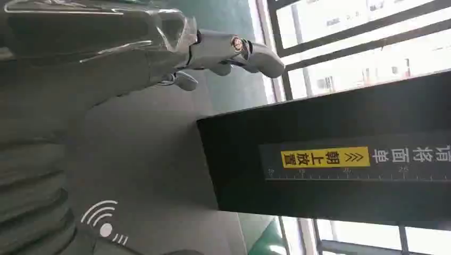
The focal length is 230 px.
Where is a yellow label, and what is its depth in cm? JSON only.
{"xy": [350, 156], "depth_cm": 19.1}
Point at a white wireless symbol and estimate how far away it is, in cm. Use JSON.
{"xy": [100, 210], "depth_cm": 16.4}
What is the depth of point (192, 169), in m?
0.251
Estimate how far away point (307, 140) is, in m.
0.207
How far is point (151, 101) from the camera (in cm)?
22.2
